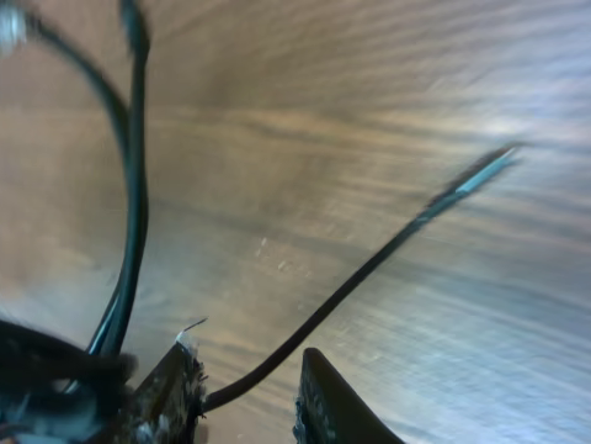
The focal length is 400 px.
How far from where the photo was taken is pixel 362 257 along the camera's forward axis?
0.227m

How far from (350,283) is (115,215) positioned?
262 millimetres

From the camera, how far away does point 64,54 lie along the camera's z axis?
0.395m

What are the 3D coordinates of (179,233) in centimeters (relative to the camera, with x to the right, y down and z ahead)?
(-9.7, 1.0, 32.5)

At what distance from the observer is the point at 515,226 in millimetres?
180

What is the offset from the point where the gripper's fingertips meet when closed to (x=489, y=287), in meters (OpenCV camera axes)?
(0.097, -0.004, 0.097)

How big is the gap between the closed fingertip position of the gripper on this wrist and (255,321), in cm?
19.7

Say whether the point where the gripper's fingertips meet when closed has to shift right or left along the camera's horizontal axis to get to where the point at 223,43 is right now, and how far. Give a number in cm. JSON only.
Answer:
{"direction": "left", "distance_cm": 3.8}

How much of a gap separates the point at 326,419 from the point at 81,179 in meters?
0.430

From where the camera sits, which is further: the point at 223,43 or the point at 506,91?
the point at 223,43

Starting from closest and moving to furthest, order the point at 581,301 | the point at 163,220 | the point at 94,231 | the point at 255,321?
the point at 581,301, the point at 255,321, the point at 163,220, the point at 94,231

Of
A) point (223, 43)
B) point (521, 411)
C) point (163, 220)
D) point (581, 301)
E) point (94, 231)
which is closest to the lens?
point (581, 301)

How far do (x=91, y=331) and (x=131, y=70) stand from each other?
1.036 ft

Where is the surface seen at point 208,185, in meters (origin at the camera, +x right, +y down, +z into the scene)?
(-0.065, -0.027, 0.293)

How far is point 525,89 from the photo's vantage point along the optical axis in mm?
170

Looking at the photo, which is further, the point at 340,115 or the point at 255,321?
the point at 255,321

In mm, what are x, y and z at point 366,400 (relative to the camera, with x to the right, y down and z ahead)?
(41, 105, 242)

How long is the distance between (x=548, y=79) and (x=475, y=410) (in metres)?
0.153

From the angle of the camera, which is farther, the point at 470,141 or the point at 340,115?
the point at 340,115

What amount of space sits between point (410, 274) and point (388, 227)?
0.026m

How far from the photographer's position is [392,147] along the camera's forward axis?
206 mm

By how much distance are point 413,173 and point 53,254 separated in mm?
488

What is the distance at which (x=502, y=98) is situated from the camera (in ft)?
0.573

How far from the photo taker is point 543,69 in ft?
0.542

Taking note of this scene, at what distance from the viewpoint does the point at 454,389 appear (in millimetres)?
209

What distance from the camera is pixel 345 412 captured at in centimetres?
6.5

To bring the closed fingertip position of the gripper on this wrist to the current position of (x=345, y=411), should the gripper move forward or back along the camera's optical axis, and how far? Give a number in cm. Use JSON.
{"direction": "back", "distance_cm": 2.9}
